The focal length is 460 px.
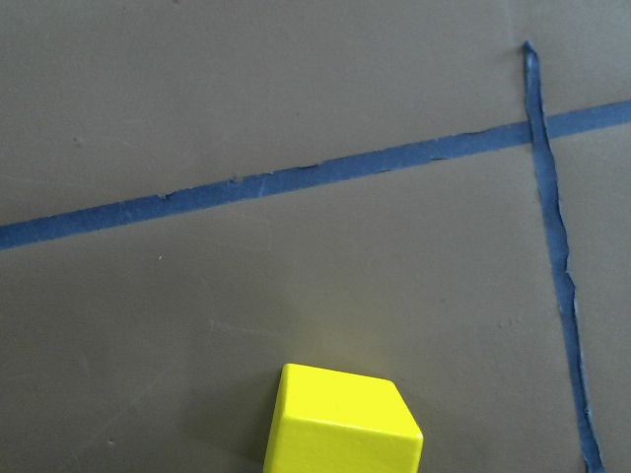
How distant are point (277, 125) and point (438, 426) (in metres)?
0.152

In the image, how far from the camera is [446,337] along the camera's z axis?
0.672 feet

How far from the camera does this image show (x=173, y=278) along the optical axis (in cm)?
19.7

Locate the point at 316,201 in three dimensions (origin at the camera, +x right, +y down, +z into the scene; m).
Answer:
(0.000, -0.016, 0.198)

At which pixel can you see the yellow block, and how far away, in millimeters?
[344,423], 154 millimeters

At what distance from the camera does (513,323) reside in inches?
8.13

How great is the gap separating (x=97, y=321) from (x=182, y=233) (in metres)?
0.053

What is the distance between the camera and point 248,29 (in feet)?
0.630

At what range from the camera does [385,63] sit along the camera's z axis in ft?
0.643

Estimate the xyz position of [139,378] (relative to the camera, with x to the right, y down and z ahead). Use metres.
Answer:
(-0.076, 0.061, 0.199)

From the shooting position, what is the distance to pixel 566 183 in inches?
8.03

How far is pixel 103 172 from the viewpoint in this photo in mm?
192

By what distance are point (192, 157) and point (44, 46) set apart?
75 millimetres

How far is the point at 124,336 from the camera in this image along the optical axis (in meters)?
0.197

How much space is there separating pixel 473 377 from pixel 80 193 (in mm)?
189
